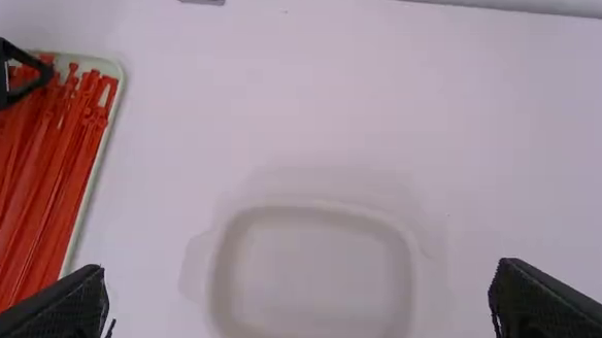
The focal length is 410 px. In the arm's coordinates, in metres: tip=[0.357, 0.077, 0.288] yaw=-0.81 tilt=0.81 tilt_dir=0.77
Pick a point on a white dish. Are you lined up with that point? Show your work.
White dish: pixel (313, 280)
Going straight down, the gripper lands at: (309, 286)
Error right in the image ≈ 0.005 m
Error up in the image ≈ 0.005 m
Image right, in the arm's axes = (cos(yaw), sin(yaw)) = (cos(-0.81), sin(-0.81)) = (0.689, -0.724)
Image up, in the arm's axes = (-sin(yaw), cos(yaw)) = (0.724, 0.689)
Move = error right × image right + error up × image up = 0.005 × (0.689, -0.724) + 0.005 × (0.724, 0.689) = (0.007, 0.000) m
New position = tip + move = (0.357, 0.077) + (0.007, 0.000) = (0.364, 0.077) m
Distance to move = √(0.007² + 0.000²) = 0.007 m
Lined up (within 0.02 m)? 0.007 < 0.02, so yes
